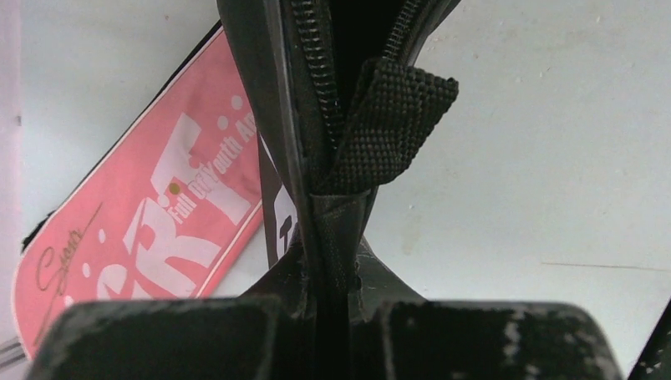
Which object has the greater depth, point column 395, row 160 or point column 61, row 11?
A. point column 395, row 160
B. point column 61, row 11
B. point column 61, row 11

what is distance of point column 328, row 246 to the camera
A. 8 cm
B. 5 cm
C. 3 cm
A. 8 cm

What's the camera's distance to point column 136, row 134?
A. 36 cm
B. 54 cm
A. 36 cm

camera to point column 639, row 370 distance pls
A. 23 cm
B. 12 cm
A. 23 cm

